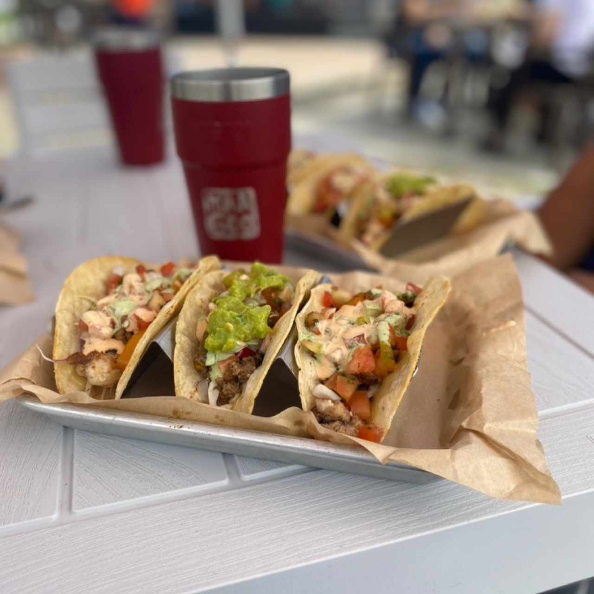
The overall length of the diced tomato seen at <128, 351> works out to 0.027 m.
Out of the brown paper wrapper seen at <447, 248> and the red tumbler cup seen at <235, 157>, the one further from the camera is the brown paper wrapper.
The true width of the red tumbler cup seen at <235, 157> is 0.076 m.
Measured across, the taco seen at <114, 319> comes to 0.068 m.
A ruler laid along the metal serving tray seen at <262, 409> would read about 0.241 m.
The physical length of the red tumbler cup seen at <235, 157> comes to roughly 0.136 m.
